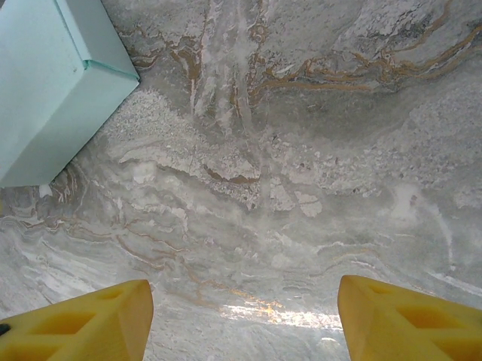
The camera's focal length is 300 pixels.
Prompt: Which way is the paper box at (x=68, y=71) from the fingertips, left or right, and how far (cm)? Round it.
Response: 11 to the left

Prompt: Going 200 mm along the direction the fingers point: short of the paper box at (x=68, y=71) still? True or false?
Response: false

